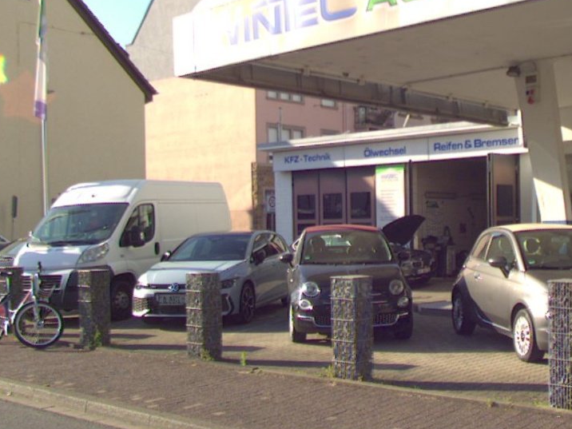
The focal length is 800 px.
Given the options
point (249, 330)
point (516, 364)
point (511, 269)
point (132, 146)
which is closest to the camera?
point (516, 364)

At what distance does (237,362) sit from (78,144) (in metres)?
26.8

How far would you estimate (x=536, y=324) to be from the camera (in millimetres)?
8272

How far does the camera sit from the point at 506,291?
29.4 feet

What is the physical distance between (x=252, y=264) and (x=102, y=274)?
2.88m

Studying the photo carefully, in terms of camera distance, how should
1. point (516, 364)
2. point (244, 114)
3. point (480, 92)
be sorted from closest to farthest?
point (516, 364)
point (480, 92)
point (244, 114)

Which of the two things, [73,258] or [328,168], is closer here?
[73,258]

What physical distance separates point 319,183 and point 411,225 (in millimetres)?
5045

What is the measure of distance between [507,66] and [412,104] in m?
2.97

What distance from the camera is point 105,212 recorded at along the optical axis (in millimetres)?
15509

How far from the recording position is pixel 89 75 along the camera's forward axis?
3497cm

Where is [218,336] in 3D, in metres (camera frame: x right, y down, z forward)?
(-0.77, 1.39, 9.43)

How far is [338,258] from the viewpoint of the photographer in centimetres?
1272

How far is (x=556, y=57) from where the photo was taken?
12009mm

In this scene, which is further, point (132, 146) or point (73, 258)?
point (132, 146)

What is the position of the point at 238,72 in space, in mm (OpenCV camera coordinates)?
(-675, -2053, 12023)

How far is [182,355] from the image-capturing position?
394 inches

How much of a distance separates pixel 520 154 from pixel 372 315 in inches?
506

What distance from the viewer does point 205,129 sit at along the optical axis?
44.2 meters

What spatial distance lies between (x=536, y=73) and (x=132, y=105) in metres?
26.7

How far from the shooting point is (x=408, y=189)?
2200 cm

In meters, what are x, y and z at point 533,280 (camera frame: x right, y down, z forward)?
(2.73, 0.71, 8.53)

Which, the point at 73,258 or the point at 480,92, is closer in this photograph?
the point at 73,258
